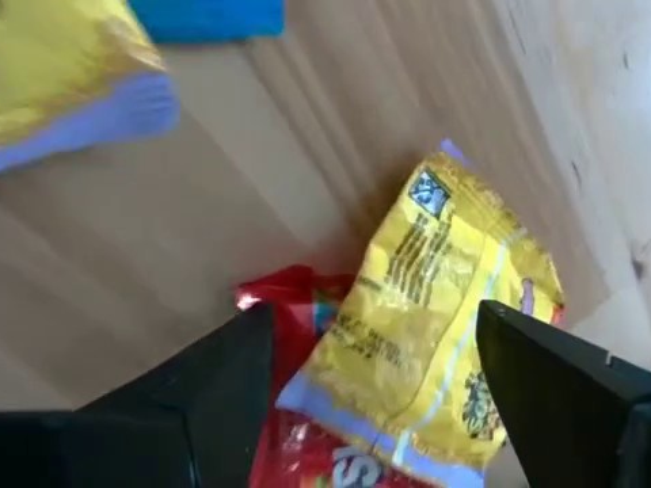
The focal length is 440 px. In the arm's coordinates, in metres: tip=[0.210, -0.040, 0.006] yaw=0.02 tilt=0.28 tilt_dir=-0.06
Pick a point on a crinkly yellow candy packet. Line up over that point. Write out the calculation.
Crinkly yellow candy packet: pixel (448, 319)
Spot straight below the gripper: (383, 319)
Error right in the image ≈ 0.018 m
Error up in the image ≈ -0.003 m
Image right, in the arm's axes = (cos(yaw), sin(yaw)) = (cos(0.02), sin(0.02)) = (1.000, 0.020)
Image up, in the arm's axes = (-sin(yaw), cos(yaw)) = (-0.020, 1.000)
Move = error right · image right + error up · image up = 0.018 · (1.000, 0.020) + (-0.003) · (-0.020, 1.000) = (0.018, -0.003) m
New position = tip + move = (0.210, -0.040) + (0.018, -0.003) = (0.228, -0.043) m
Length of the move = √(0.018² + (-0.003)²) = 0.018 m
Already lined up (within 0.02 m)? 0.018 < 0.02, so yes
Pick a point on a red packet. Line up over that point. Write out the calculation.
Red packet: pixel (293, 448)
Spot straight below the gripper: (383, 319)
Error right in the image ≈ -0.025 m
Error up in the image ≈ -0.036 m
Image right, in the arm's axes = (cos(yaw), sin(yaw)) = (cos(0.02), sin(0.02)) = (1.000, 0.020)
Image up, in the arm's axes = (-sin(yaw), cos(yaw)) = (-0.020, 1.000)
Move = error right · image right + error up · image up = -0.025 · (1.000, 0.020) + (-0.036) · (-0.020, 1.000) = (-0.024, -0.036) m
New position = tip + move = (0.210, -0.040) + (-0.024, -0.036) = (0.186, -0.076) m
Length of the move = √((-0.024)² + (-0.036)²) = 0.043 m
Already lined up (within 0.02 m)? 0.043 ≥ 0.02, so no
